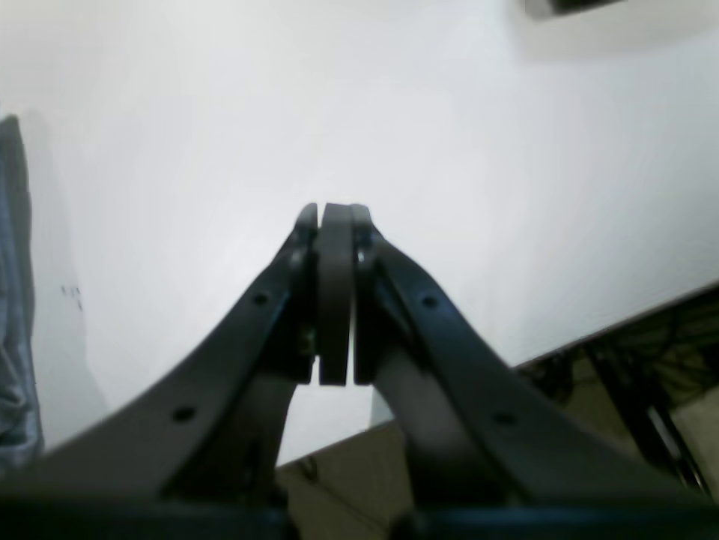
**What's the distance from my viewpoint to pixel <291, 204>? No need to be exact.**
Approx. 9 inches.

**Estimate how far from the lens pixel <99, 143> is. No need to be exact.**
Approx. 10 inches.

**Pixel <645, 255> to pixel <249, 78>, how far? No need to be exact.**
Approx. 10 inches.

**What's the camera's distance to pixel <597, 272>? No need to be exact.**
Approx. 9 inches.

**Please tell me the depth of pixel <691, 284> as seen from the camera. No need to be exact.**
Approx. 9 inches.

